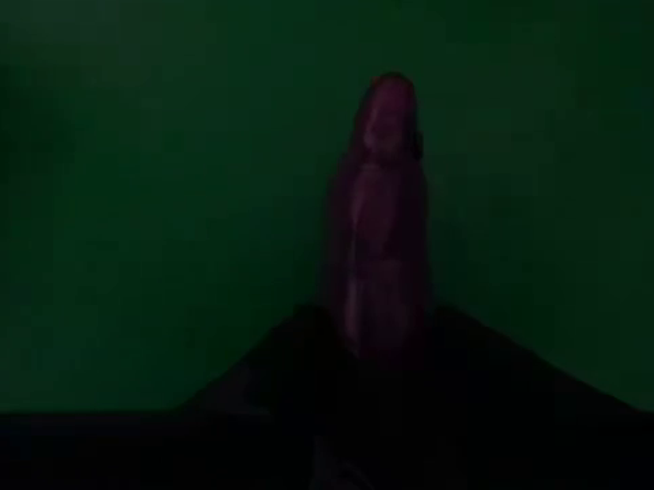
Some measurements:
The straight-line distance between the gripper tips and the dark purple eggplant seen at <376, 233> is 2.5 centimetres.
